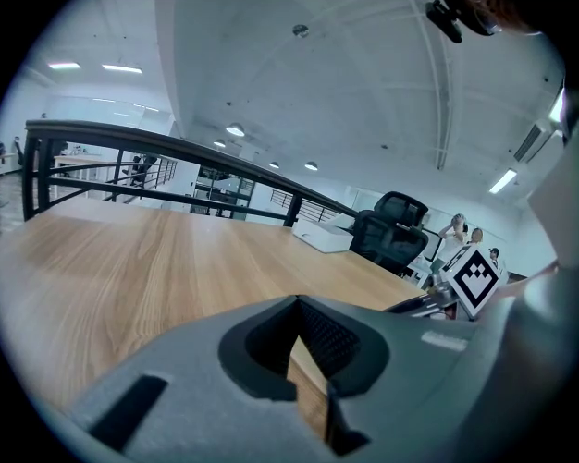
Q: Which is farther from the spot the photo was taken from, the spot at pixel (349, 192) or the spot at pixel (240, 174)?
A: the spot at pixel (349, 192)
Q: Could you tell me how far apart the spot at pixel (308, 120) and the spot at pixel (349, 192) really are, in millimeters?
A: about 3162 millimetres
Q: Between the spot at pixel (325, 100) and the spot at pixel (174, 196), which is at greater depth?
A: the spot at pixel (325, 100)
